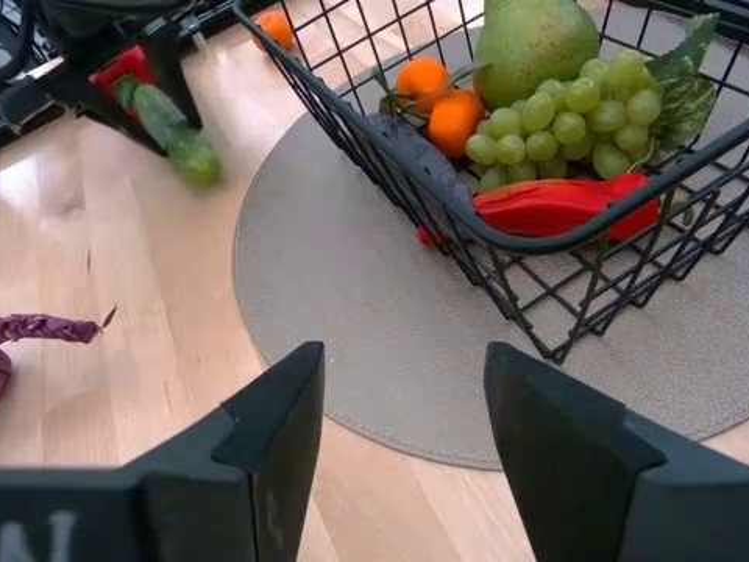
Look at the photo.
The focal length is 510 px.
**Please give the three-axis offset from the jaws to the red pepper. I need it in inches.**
Right by 3.8 in, up by 0.1 in, forward by 6.5 in.

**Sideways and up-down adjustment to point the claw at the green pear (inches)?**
Right by 3.6 in, up by 3.4 in.

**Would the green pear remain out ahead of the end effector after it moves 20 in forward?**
No.

